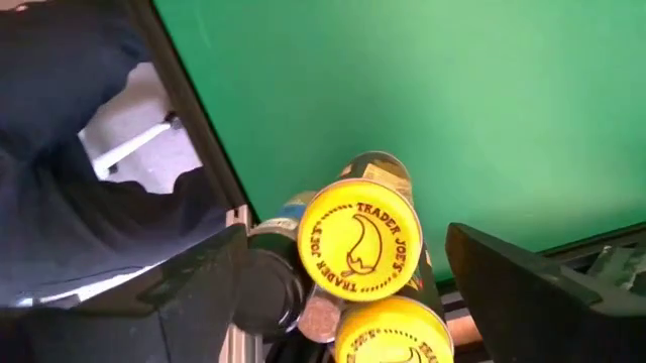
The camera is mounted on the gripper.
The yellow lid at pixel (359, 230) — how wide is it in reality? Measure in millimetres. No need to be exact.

48 millimetres

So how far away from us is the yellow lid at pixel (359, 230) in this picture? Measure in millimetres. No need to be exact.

129 millimetres

